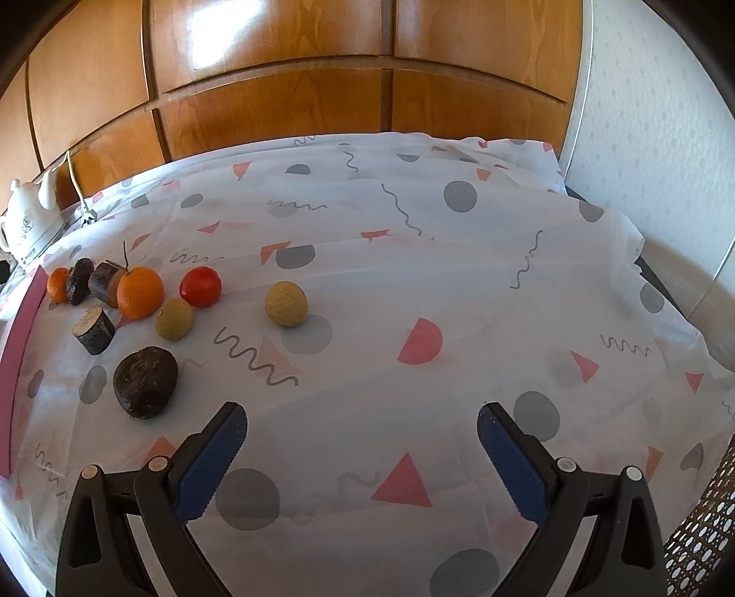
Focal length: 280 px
What depth would a depth sensor at the camera report for the point at (585, 366) in cm?
The point at (585, 366) sits about 14.3 centimetres away.

Of the two, the yellow fruit at (286, 304) and the dark root at (146, 382), which one is farther back?
The yellow fruit, it's more distant.

Range to the tomato at (200, 286) in cm?
Around 16.7 centimetres.

For this image, determine the depth of the point at (294, 413). Use cm.
Around 12.9 centimetres.

